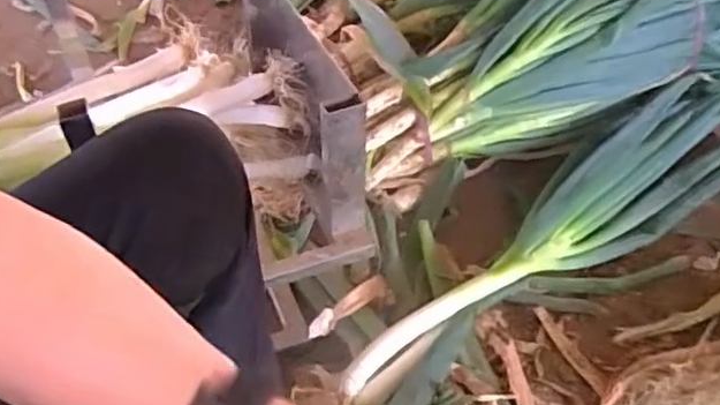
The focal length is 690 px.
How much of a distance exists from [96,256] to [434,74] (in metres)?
0.766

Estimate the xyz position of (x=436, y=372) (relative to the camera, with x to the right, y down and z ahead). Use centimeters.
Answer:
(8.4, 19.3, 82.1)

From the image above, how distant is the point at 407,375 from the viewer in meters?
0.807

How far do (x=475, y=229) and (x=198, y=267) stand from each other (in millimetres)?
643

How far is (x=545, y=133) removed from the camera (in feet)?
3.532

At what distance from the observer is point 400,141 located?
0.983m

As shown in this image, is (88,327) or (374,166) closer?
(88,327)

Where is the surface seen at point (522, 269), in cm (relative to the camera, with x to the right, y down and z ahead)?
(20.0, 8.2, 90.3)

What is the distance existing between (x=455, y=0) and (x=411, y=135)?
32.6cm

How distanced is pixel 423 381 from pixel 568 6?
56.8cm

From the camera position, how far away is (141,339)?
295 millimetres

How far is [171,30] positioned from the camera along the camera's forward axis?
0.848m

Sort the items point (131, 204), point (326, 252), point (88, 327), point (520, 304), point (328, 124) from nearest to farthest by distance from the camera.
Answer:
point (88, 327) < point (131, 204) < point (328, 124) < point (326, 252) < point (520, 304)

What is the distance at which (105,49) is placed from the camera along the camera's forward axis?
1340mm

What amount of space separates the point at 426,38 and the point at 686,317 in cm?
55.1

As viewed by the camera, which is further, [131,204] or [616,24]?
[616,24]

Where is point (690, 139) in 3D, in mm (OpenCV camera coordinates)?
(489, -97, 1100)

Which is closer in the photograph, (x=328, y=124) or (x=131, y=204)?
(x=131, y=204)

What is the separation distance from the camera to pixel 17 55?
4.354 ft

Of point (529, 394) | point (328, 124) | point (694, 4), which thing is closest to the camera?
point (328, 124)

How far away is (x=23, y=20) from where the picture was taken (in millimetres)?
1381

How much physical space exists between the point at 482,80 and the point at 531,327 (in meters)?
0.342

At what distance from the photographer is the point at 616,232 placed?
3.246 feet
